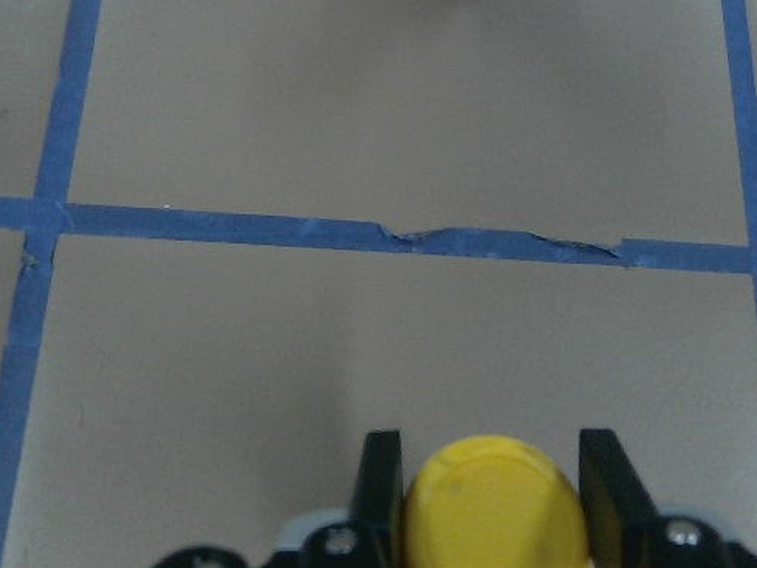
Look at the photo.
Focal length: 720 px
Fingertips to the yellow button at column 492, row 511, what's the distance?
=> 1.6 cm.
